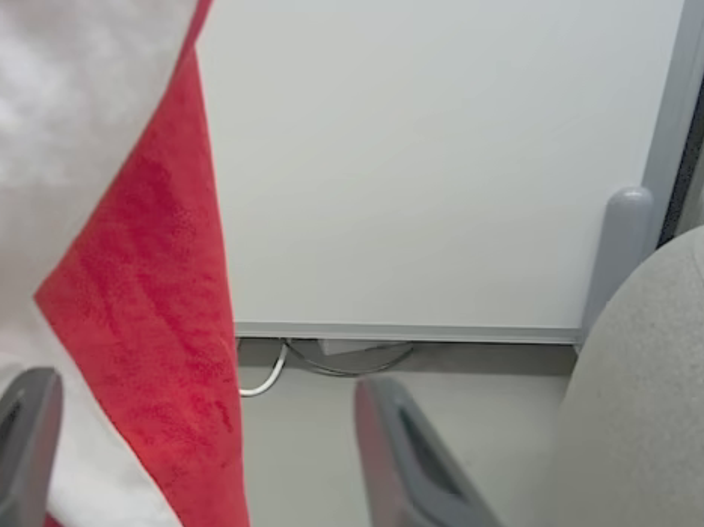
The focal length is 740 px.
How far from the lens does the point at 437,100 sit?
0.716 m

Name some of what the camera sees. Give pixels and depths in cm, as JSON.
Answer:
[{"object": "hanging garment", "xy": [38, 121], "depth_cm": 11.6}]

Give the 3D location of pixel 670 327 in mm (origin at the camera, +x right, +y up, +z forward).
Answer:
(168, -36, 427)

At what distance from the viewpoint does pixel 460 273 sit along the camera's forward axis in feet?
2.651

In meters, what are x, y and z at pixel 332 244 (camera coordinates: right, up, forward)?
(-0.023, 0.020, 0.792)

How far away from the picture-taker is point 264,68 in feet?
2.296

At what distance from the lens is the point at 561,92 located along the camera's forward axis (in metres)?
0.713

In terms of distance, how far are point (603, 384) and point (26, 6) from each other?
16.95 inches

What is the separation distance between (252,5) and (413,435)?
0.641 metres

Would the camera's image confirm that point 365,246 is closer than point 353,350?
Yes

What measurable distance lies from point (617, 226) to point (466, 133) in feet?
0.582

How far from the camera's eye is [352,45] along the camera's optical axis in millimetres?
692

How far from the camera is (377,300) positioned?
824 millimetres

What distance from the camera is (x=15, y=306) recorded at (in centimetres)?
13.0

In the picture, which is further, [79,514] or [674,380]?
[674,380]

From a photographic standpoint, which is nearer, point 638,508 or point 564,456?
point 638,508

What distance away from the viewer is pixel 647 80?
70.9cm

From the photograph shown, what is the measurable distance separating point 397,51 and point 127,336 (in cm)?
58.2
